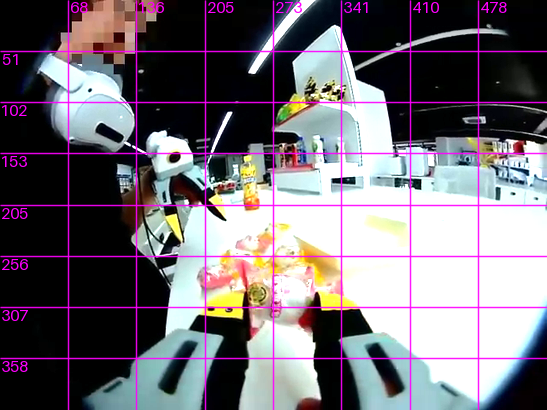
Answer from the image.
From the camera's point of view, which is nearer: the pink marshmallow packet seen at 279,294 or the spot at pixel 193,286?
the pink marshmallow packet seen at 279,294

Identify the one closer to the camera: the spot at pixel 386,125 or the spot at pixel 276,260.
the spot at pixel 276,260

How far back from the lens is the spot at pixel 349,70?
0.910 m

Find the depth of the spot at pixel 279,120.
1.329 m

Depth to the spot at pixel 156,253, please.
0.512 m

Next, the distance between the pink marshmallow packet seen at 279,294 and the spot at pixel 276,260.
0.172 m

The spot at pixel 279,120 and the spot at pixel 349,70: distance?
0.687 m

